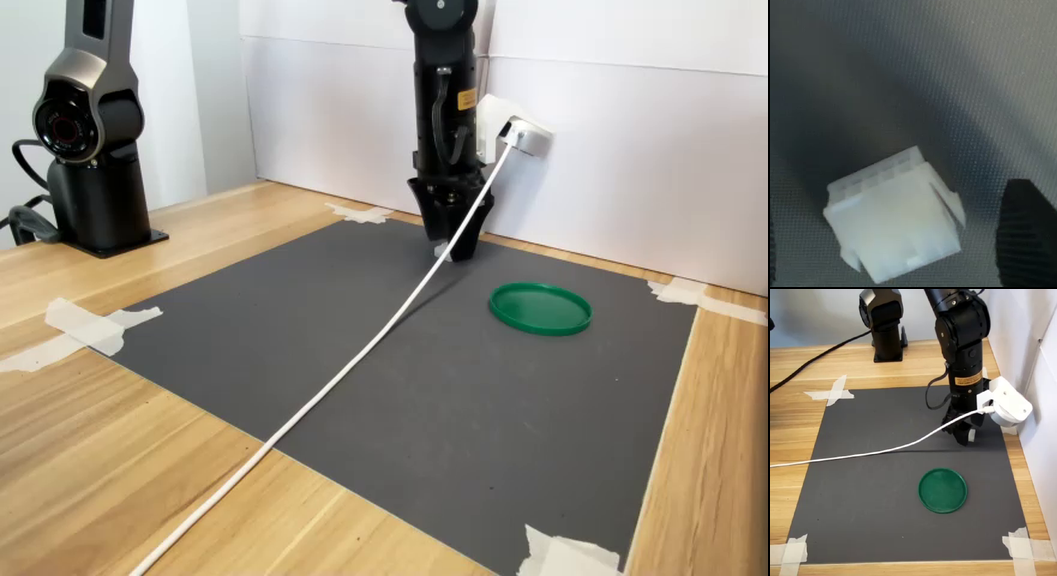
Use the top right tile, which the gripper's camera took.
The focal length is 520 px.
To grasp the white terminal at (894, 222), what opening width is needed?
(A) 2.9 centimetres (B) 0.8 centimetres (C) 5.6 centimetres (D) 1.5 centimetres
A

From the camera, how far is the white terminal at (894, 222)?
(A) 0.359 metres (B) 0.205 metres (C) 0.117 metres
C

